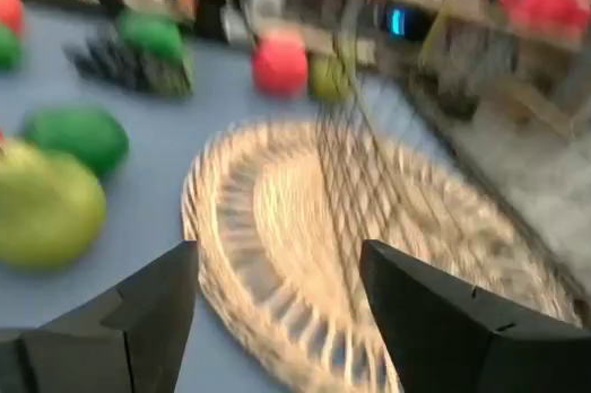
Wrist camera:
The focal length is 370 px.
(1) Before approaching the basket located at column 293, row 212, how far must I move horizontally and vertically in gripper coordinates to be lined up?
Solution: It's 3.6 cm to the right and 8.4 cm down in the gripper's frame.
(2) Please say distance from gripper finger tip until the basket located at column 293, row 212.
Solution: Around 23.5 cm, I'd say.
